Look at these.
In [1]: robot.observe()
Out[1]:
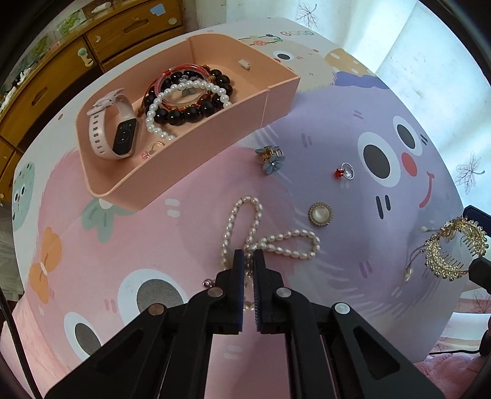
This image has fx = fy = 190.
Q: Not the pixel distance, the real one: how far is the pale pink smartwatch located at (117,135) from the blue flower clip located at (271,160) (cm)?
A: about 14.8 centimetres
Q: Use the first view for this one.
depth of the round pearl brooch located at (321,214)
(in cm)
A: about 14.3 centimetres
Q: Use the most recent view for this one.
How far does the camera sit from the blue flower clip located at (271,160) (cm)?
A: about 14.1 centimetres
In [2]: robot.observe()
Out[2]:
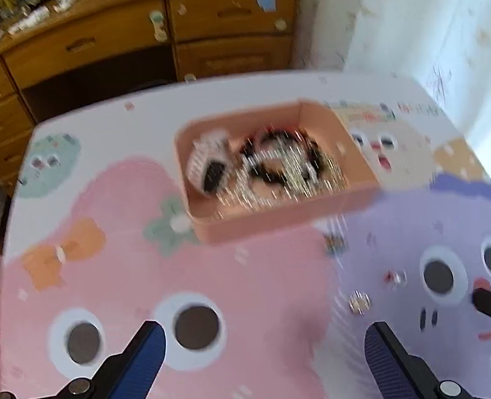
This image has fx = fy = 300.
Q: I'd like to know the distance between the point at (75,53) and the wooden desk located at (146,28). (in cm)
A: about 20.9 centimetres
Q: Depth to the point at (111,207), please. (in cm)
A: about 30.8 centimetres
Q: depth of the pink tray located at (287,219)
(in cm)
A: about 27.9 centimetres
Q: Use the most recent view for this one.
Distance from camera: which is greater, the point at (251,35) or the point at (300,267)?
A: the point at (251,35)
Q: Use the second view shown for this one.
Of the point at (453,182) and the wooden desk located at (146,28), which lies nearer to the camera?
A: the point at (453,182)
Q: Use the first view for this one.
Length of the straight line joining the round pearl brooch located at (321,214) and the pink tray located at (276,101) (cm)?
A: about 9.9 centimetres
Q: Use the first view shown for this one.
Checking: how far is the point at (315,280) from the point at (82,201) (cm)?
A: about 22.6 centimetres
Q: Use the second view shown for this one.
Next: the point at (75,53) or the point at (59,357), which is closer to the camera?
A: the point at (59,357)
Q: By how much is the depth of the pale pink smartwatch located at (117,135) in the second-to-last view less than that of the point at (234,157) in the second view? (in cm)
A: 19.0 centimetres
